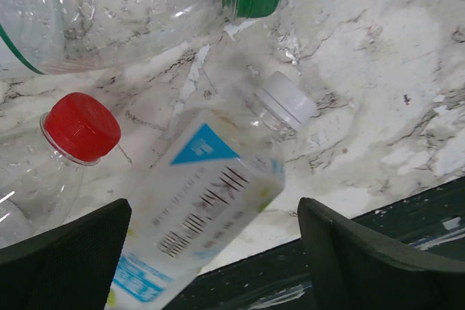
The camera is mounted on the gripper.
Q1. Which side of the red cap near 81,125 do I put my fingers on to slide it farther from the gripper, right or left, in the camera view?
A1. right

Q2. If a scanner moves across this frame right to left, which of the bottle near 9,182 or the red cap near 81,125 gets scanned earlier?
A2. the red cap

Q3. If the image is read out row by row starting from the top, is the red cap near 81,125 reached before the bottle near 9,182?
A3. yes

Q4. If the wrist camera were remounted upside down, on which side of the gripper would the bottle near 9,182 show up in its photos, left or right?
A4. right

